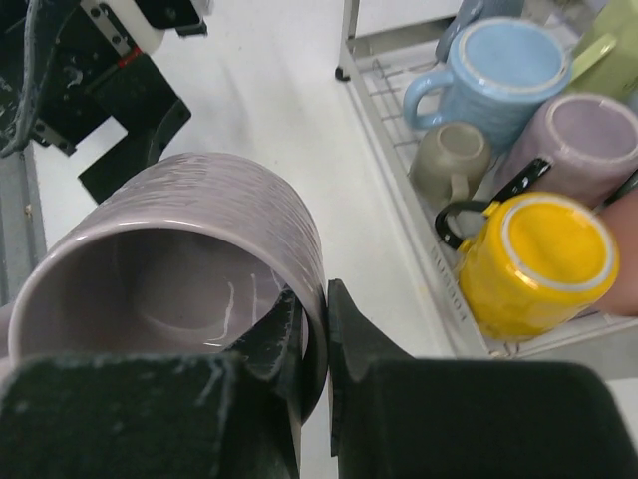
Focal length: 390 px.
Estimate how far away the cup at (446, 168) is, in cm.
32.7
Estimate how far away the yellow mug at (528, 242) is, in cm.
25.5
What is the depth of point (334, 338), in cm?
8.9
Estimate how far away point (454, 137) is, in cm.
32.9
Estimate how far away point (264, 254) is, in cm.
10.6
